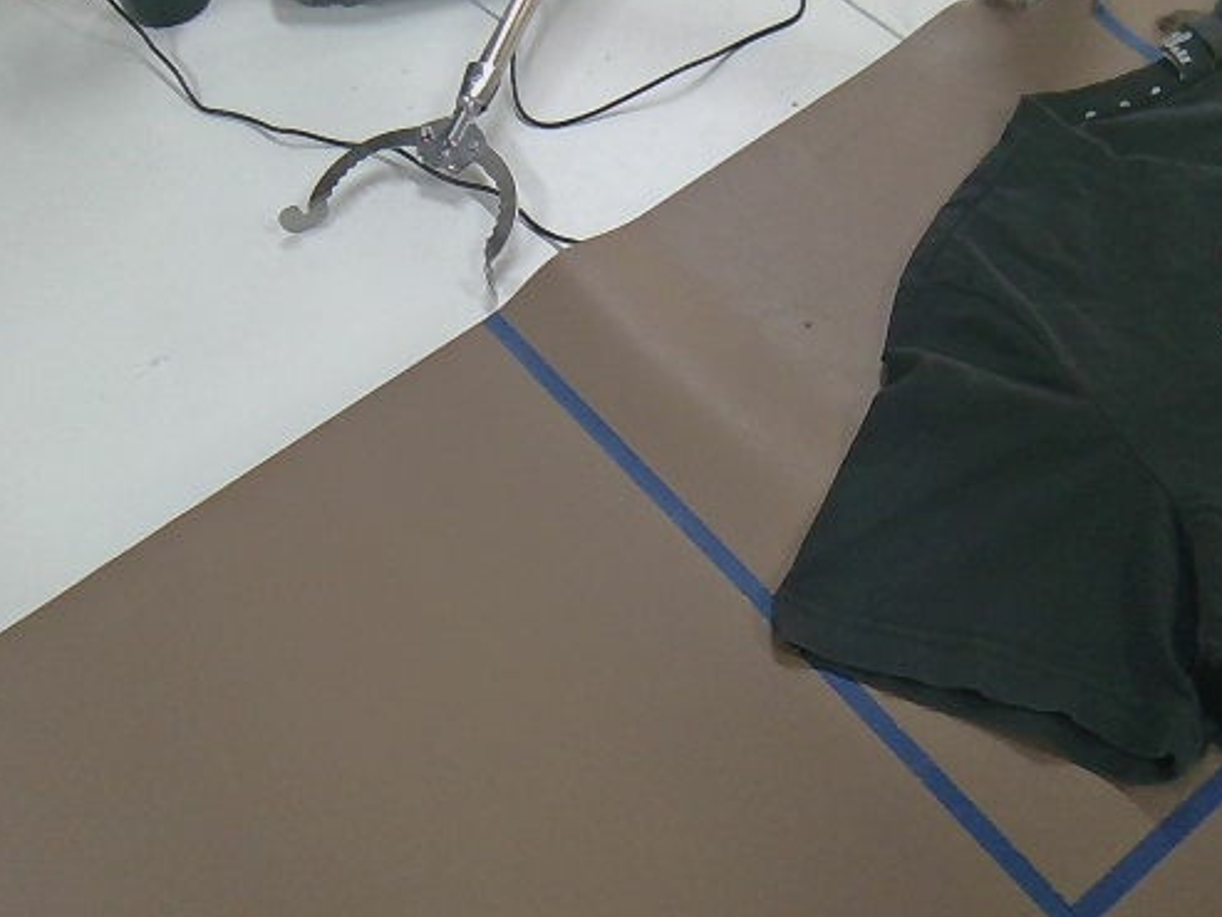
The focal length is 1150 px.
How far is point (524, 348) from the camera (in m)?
0.596
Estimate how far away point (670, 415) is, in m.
0.572
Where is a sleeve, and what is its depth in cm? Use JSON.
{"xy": [992, 568], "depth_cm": 51.9}
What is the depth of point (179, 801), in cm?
50.1
